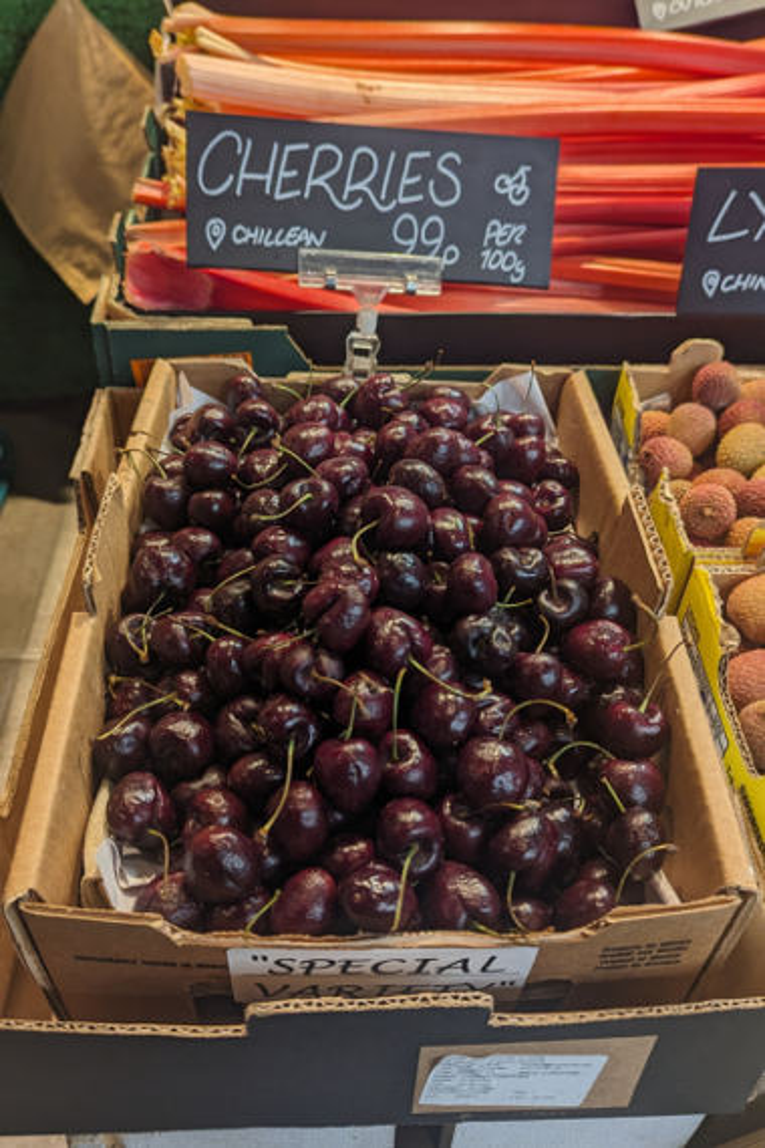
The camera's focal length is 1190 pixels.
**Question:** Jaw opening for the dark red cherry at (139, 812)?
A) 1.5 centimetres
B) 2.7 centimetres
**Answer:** B)

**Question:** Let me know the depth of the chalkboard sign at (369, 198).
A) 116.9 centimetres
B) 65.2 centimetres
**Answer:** B)

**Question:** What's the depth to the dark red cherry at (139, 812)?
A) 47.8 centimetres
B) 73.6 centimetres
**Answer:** A)

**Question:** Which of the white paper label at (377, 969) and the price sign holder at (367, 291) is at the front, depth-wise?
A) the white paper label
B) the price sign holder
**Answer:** A)

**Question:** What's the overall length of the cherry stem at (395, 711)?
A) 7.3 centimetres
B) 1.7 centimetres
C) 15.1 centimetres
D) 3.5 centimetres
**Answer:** D)

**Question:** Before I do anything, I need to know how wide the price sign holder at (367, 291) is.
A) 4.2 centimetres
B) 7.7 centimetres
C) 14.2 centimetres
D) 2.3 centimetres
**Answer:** B)

